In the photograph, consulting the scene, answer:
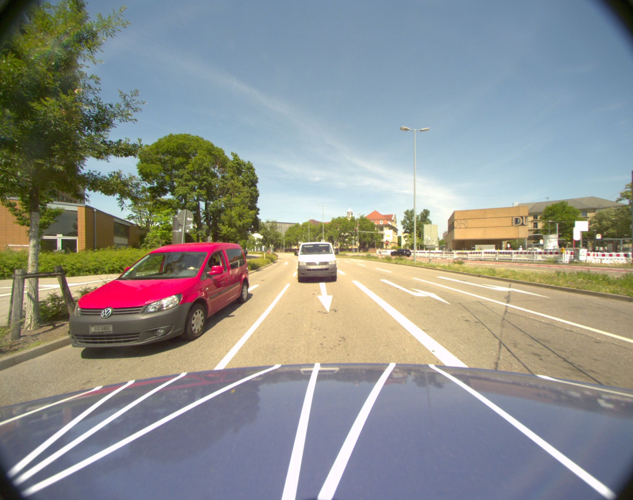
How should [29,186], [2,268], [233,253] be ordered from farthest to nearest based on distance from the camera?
[2,268] > [233,253] > [29,186]

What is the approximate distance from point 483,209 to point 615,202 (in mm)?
64319

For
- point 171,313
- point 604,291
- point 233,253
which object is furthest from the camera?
point 604,291

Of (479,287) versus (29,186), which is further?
(479,287)

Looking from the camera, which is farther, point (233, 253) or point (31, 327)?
point (233, 253)

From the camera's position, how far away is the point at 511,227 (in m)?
33.0

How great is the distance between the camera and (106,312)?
3259 millimetres

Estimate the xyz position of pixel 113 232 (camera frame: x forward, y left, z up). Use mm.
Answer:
(23633, 21673, 2164)

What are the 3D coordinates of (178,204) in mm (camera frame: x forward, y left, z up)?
(32095, 20164, 6838)

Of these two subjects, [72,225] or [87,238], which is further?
[72,225]

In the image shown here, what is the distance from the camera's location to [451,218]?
42.9 meters

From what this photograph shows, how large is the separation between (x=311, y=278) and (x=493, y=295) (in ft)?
21.8

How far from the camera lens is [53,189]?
12.7 feet

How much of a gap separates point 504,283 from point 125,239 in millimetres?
36903

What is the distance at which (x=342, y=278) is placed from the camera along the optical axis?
12484mm

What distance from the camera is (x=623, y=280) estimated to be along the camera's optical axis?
7.61 m

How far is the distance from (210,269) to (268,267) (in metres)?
16.1

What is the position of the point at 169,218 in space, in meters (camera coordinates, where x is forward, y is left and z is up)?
(21.95, 14.62, 3.36)

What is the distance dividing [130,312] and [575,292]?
11.5m

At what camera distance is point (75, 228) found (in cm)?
2205

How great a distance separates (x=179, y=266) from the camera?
5.35 meters

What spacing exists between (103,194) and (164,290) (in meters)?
2.69

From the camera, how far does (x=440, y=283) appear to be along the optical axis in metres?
10.2
